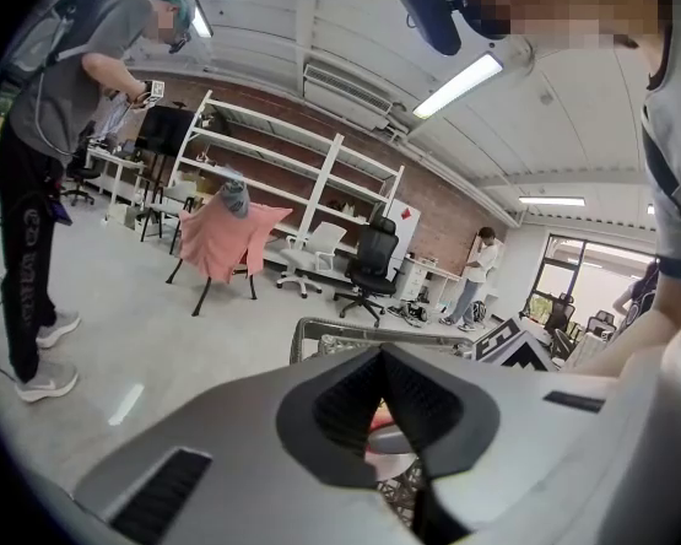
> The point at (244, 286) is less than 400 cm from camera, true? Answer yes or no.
yes
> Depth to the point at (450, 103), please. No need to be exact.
132 cm
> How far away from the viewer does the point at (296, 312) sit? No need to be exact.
166 cm
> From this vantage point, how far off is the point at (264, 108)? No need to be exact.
218 cm
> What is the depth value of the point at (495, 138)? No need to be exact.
159 cm
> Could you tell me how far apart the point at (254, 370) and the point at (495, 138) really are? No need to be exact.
357 cm
